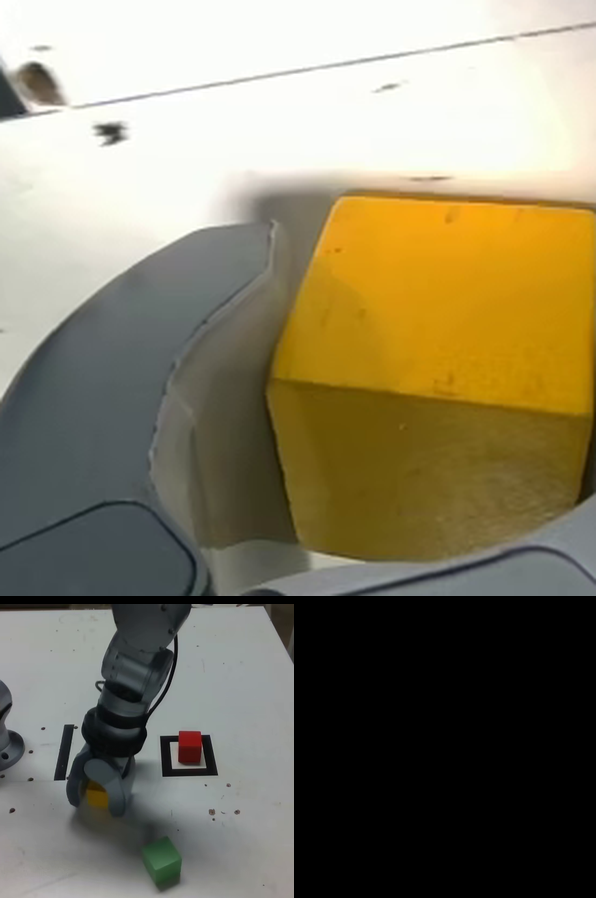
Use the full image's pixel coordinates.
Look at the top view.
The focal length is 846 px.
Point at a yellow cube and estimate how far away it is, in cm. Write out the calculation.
Pixel: (437, 372)
Endpoints: (271, 372), (594, 388)
Size in the image = √((594 - 271)² + (388 - 372)²) = 323 px
Real size ≈ 4.1 cm
Depth = focal length × real size / size in the image = 846 × 4.1 / 323 = 10.7 cm
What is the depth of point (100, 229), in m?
0.164
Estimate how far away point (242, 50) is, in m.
0.127
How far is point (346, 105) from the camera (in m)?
0.128
